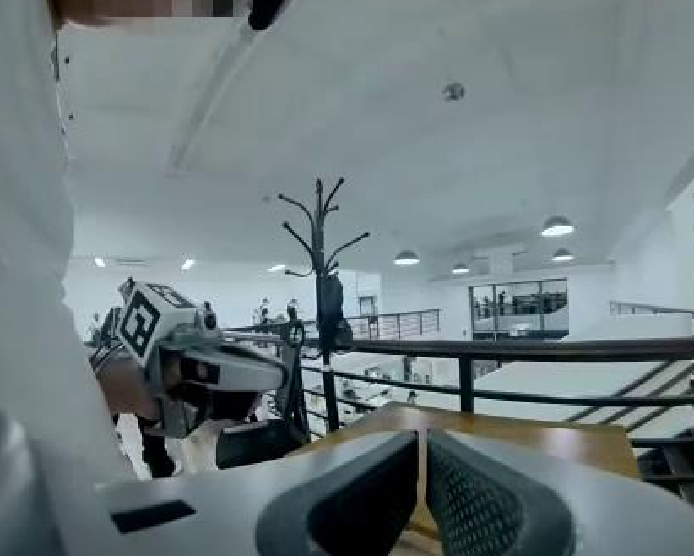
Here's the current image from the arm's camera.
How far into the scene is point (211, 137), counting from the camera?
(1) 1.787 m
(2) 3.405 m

(2)

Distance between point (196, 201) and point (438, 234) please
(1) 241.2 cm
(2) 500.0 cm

(2)

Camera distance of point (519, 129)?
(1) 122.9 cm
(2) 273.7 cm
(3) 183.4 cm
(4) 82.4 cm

(2)

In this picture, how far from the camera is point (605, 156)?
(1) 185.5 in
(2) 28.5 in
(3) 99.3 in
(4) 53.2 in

(3)

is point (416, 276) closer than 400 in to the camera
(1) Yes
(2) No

(1)

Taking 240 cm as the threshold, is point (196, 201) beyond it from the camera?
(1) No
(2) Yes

(2)

